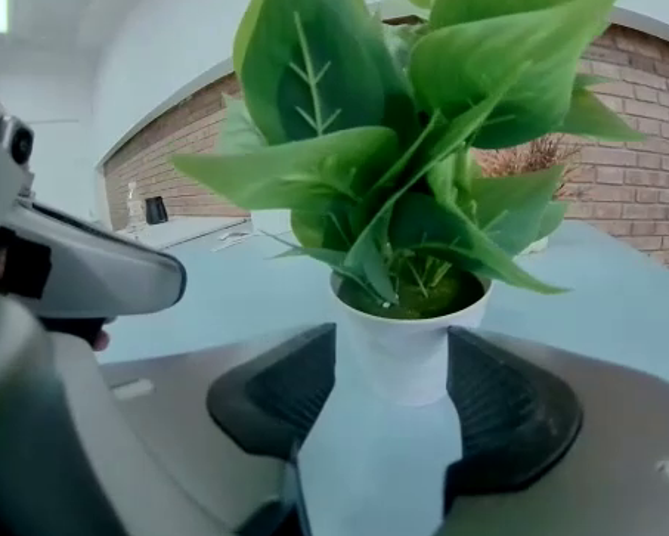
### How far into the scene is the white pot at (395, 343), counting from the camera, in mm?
116

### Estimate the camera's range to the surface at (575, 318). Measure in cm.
15.0

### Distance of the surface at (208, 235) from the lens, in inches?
28.0

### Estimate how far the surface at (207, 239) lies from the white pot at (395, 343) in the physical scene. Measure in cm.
69.5

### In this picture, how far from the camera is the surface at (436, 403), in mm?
139

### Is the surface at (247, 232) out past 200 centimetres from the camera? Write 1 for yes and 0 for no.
0

